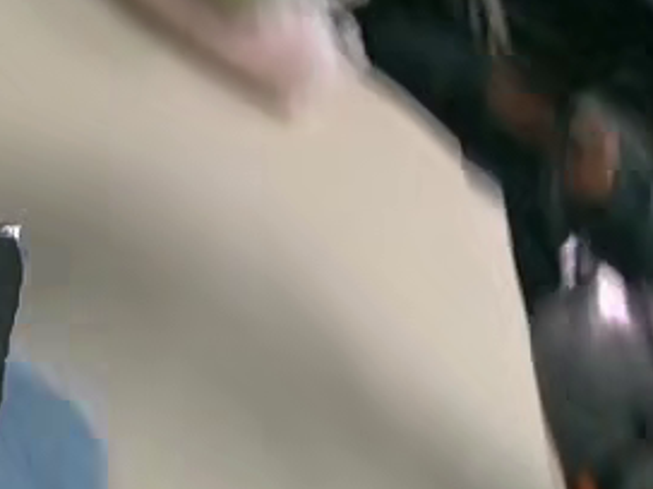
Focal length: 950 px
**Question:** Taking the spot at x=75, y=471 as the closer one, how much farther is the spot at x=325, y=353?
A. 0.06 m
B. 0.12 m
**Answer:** B

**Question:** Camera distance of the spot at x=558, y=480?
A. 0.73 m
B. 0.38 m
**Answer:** B

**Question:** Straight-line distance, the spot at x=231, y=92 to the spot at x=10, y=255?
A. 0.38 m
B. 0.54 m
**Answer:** A

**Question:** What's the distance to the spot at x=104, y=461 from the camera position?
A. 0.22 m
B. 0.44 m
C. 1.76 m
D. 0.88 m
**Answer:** A

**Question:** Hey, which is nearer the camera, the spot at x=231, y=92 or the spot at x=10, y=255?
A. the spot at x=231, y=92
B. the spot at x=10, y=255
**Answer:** B

